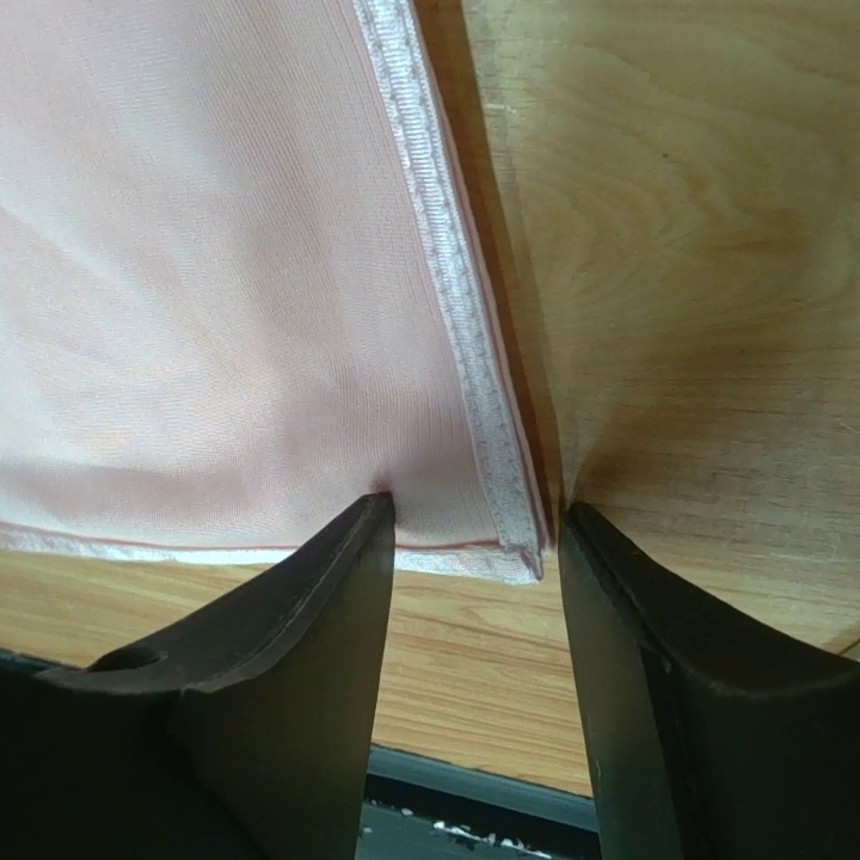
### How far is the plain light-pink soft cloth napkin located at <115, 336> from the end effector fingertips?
About 85 millimetres.

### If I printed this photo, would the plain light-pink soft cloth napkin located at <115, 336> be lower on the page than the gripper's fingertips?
No.

